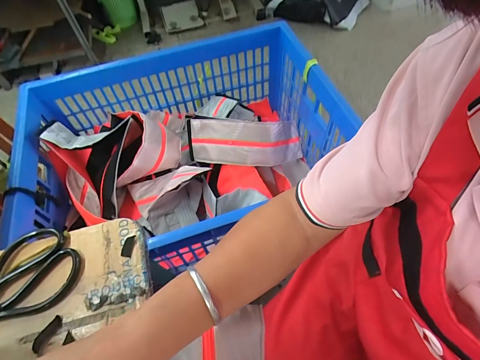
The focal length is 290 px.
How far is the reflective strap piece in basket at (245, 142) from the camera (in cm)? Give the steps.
Edge pixels: (190, 141), (301, 145)
True size ≈ 36.4 cm
Apparent size = √((301 - 190)² + (145 - 141)²) = 111 px
Depth = focal length · true size / apparent size = 290 · 36.4 / 111 = 95.1 cm
